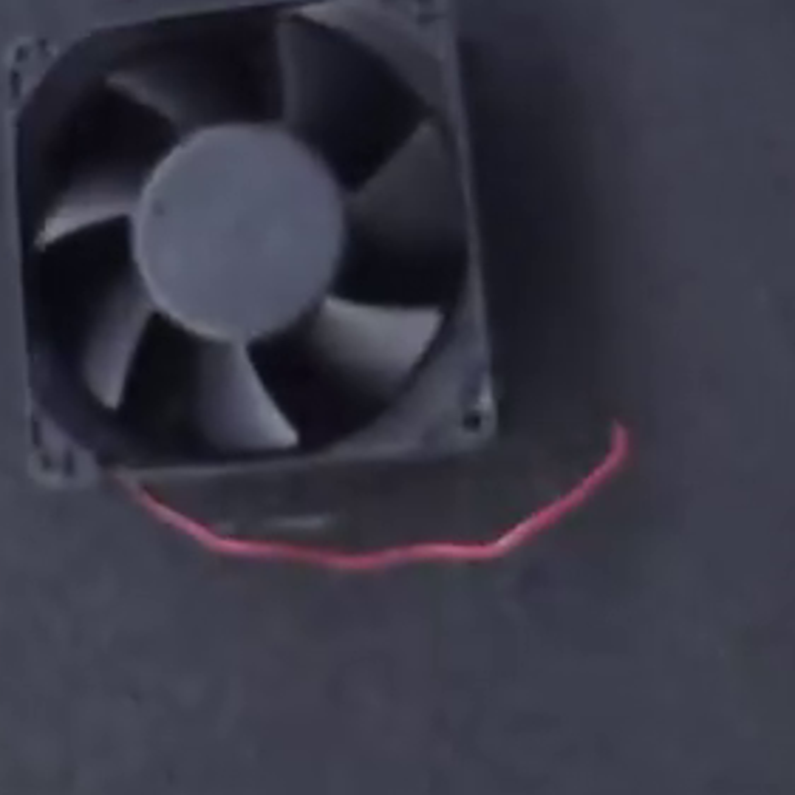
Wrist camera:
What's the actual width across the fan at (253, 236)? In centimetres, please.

Around 9.0 cm, I'd say.

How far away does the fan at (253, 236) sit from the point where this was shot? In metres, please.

Maybe 0.301 m.

